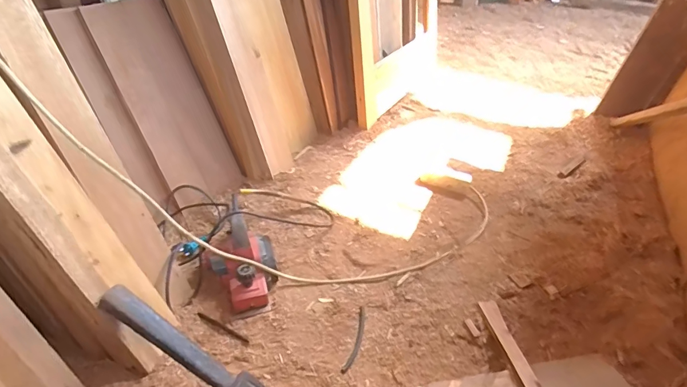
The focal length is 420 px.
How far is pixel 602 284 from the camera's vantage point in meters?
1.03

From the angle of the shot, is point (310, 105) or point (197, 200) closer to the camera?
point (197, 200)

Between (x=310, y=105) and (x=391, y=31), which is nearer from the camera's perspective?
(x=310, y=105)

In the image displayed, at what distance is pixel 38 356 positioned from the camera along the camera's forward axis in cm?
65.6

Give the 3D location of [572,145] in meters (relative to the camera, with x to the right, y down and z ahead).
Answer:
(0.920, -0.195, 1.699)

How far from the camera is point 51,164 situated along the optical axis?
0.69 metres

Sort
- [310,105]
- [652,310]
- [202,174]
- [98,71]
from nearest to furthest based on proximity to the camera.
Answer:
[652,310] < [98,71] < [202,174] < [310,105]

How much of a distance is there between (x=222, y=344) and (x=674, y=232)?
1197 mm

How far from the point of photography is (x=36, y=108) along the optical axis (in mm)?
686

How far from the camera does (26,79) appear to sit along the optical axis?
681 mm

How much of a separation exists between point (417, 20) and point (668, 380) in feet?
6.15

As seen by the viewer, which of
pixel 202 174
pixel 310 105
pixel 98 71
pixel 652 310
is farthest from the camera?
pixel 310 105

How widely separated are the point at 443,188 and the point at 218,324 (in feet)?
2.68

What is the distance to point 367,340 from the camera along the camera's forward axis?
900 millimetres

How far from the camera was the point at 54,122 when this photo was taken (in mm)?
706

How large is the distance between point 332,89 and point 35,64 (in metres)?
1.09

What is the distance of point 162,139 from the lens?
49.38 inches

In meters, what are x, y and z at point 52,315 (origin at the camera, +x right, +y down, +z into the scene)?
(-0.533, 0.223, 0.774)

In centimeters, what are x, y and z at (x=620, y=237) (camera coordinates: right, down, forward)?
(77.8, 12.5, 118.7)

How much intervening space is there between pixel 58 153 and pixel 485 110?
6.896 ft

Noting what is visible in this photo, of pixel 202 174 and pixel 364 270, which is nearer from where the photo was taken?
pixel 364 270

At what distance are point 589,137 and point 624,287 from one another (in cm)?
88.0

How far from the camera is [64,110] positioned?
72.6 centimetres
